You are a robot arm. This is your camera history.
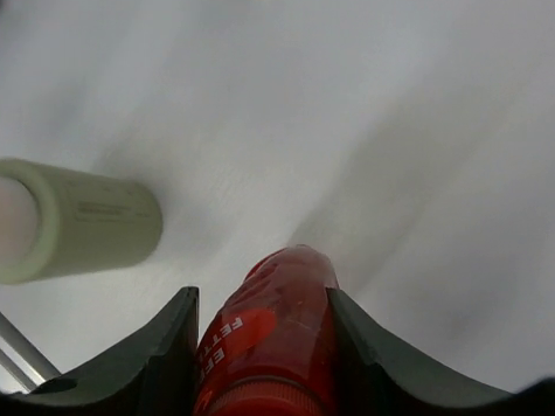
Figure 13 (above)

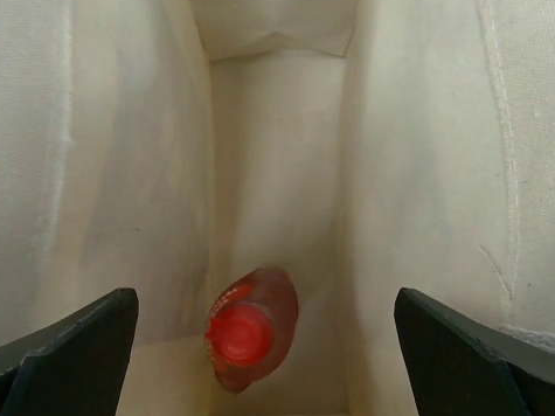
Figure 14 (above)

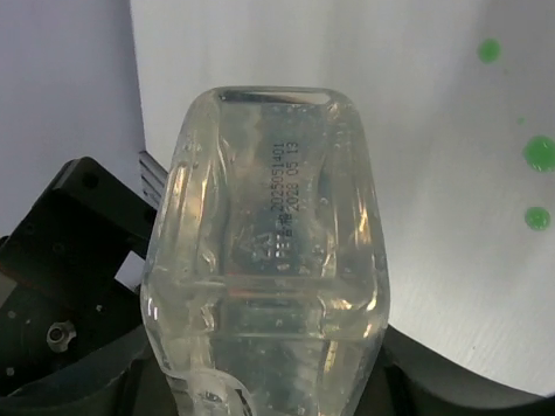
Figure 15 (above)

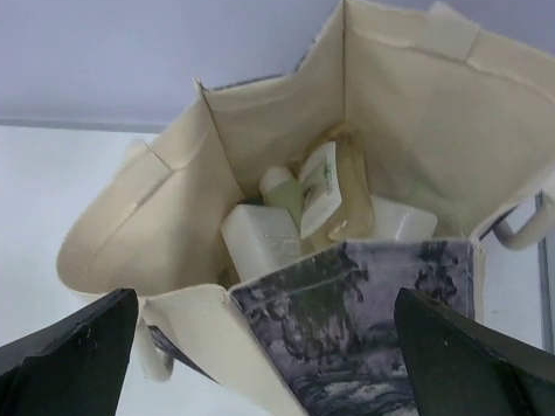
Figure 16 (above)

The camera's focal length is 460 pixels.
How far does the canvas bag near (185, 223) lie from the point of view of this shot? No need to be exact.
40 cm
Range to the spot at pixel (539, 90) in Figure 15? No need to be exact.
23 cm
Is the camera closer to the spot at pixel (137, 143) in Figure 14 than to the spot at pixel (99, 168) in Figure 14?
No
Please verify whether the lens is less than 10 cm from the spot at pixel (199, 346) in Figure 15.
Yes
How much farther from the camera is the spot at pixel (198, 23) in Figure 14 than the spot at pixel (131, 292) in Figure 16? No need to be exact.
23 cm
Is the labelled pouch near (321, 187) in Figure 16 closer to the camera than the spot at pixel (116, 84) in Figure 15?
Yes
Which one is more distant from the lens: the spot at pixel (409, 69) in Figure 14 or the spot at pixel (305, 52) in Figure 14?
The spot at pixel (305, 52) in Figure 14
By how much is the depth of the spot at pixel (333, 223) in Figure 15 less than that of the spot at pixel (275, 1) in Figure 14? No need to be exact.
28 cm
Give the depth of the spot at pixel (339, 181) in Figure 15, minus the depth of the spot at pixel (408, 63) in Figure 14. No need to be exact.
-11 cm
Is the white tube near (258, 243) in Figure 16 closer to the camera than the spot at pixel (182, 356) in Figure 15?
No
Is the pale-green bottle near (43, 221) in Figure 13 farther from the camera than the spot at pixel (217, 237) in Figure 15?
Yes
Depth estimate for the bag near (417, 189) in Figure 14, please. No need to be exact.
19 cm
